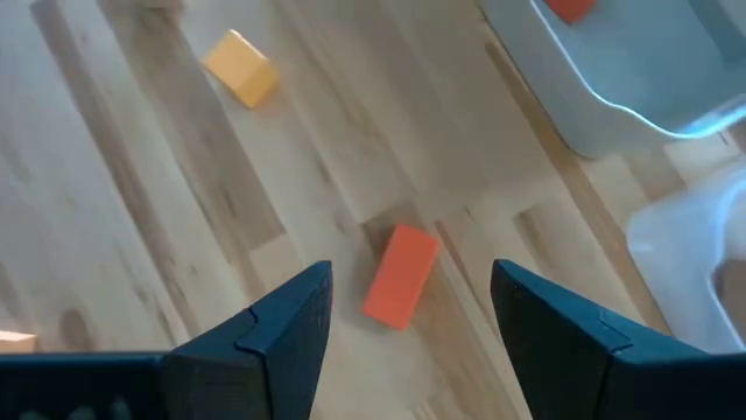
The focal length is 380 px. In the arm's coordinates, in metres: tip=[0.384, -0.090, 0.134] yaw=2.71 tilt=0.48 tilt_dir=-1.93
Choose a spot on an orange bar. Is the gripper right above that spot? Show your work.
Orange bar: at (400, 277)
Spot straight below the gripper: (405, 266)
Error right in the picture ~ -0.003 m
Error up in the picture ~ -0.006 m
Picture right, in the arm's axes = (cos(yaw), sin(yaw)) = (cos(2.71), sin(2.71)) = (-0.908, 0.418)
Picture up, in the arm's axes = (-sin(yaw), cos(yaw)) = (-0.418, -0.908)
Move = error right * picture right + error up * picture up = -0.003 * (-0.908, 0.418) + (-0.006) * (-0.418, -0.908) = (0.005, 0.004) m
Target = tip + move = (0.384, -0.090) + (0.005, 0.004) = (0.389, -0.086) m
Distance to move = sqrt(0.005**2 + 0.004**2) = 0.006 m
Lined up (within 0.02 m)? 0.006 < 0.02, so yes
